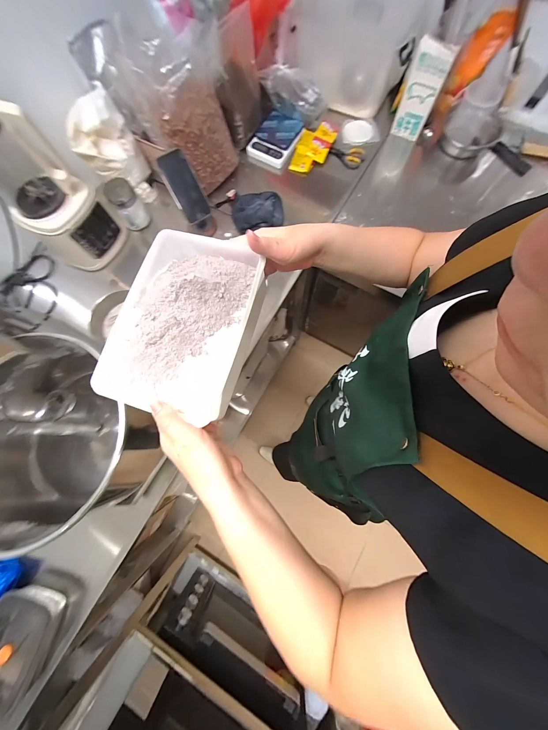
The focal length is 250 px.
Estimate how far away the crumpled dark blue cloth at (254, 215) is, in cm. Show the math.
Edge pixels: (231, 213), (283, 213)
Physical size ≈ 16.2 cm
Size in the image = 283 − 231 = 52 px
Distance from the camera = focal length × physical size / size in the image = 250 × 16.2 / 52 = 77.9 cm
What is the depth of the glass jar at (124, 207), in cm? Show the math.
Edge pixels: (109, 179), (144, 228)
Physical size ≈ 17.6 cm
Size in the image = √((144 − 109)² + (228 − 179)²) = 60 px
Distance from the camera = focal length × physical size / size in the image = 250 × 17.6 / 60 = 73.3 cm
